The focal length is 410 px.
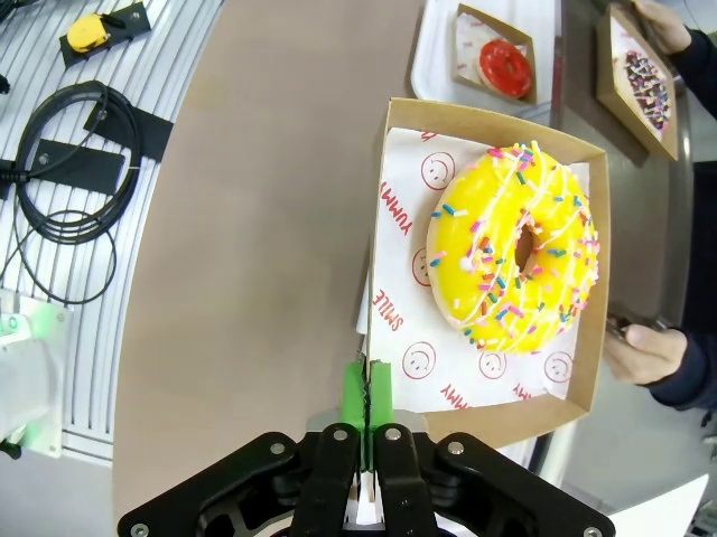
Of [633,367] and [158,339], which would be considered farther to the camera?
[158,339]

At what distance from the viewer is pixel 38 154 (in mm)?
434

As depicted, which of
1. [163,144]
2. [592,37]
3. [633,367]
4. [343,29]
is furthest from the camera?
[163,144]

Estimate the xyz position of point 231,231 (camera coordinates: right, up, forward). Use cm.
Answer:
(-13.7, 5.0, 42.1)

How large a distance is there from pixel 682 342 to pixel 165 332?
533mm

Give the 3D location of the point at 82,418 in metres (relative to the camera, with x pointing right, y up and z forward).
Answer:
(-0.419, -0.215, 0.488)

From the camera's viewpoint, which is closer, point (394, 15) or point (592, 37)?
point (592, 37)

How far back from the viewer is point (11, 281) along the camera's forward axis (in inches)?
17.22

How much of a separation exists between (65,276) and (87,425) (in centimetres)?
22.7

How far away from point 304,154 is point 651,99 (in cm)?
40.0

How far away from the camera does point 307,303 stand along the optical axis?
1.484 feet

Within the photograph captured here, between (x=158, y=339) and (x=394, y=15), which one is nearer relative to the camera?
(x=158, y=339)

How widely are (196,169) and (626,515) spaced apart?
1.241 m

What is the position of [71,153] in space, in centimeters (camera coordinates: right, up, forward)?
(-40.2, 17.3, 44.9)

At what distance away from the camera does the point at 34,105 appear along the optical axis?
43.5 cm

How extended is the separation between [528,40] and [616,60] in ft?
0.855

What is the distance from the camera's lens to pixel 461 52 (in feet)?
1.611

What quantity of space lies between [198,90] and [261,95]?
73mm

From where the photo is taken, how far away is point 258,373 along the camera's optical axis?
0.435m

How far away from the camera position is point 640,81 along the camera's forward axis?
321 mm

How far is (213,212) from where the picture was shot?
41.4cm

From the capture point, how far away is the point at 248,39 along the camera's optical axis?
0.415 meters

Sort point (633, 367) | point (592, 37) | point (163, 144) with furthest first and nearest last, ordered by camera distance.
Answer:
point (163, 144) > point (592, 37) > point (633, 367)
